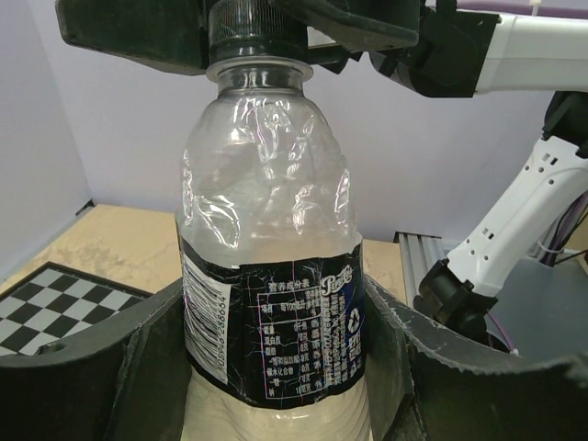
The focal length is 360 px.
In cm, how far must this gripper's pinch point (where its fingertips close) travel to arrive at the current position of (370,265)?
58.1

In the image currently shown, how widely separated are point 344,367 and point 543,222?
15.78 inches

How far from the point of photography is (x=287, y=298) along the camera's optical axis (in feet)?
0.290

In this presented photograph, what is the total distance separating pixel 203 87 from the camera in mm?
685

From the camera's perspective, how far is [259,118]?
90mm

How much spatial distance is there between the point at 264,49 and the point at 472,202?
729 mm

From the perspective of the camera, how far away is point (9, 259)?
2.168 feet

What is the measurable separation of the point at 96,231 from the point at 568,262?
0.983 metres

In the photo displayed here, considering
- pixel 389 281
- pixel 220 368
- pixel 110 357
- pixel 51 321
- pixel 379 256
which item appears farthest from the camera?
pixel 379 256

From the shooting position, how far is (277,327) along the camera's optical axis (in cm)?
8.9

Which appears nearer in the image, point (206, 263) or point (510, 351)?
point (206, 263)

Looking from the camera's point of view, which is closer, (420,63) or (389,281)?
(420,63)

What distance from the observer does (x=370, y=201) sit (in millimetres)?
756

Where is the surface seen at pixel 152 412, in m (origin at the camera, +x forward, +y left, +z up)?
(0.093, 0.039, -0.050)

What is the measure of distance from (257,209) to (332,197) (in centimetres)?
2.0

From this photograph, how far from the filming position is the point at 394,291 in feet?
2.125

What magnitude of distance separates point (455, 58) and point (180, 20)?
0.620 feet

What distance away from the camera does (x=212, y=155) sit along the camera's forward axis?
3.55 inches

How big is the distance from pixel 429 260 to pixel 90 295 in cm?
61.8

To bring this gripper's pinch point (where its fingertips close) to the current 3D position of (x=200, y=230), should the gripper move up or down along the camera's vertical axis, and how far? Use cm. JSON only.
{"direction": "up", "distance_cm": 2.3}

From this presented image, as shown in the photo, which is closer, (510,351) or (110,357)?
(110,357)

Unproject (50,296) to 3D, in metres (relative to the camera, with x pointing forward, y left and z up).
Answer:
(0.569, 0.401, -0.117)

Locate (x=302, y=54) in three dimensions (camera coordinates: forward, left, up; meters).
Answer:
(0.096, -0.001, 0.046)

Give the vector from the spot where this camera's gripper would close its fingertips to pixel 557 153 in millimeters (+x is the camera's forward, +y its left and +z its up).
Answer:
(229, -282, 98)

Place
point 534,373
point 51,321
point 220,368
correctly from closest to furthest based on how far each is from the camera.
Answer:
point 534,373, point 220,368, point 51,321

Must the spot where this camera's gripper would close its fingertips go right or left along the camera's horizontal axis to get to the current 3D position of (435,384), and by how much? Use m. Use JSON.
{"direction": "right", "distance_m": 0.033}

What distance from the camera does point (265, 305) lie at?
0.088 metres
